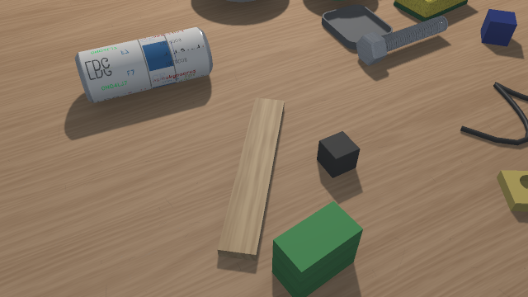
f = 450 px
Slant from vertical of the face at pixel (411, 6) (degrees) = 2
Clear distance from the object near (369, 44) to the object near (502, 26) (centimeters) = 4.5
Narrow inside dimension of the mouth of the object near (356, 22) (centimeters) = 6.2
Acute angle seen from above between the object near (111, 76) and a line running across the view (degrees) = 23
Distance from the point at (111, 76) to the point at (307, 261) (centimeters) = 27.7
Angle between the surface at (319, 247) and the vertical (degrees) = 90
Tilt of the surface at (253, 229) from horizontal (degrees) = 0
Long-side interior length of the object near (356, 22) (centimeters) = 7.4
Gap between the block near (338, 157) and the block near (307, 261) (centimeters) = 6.0
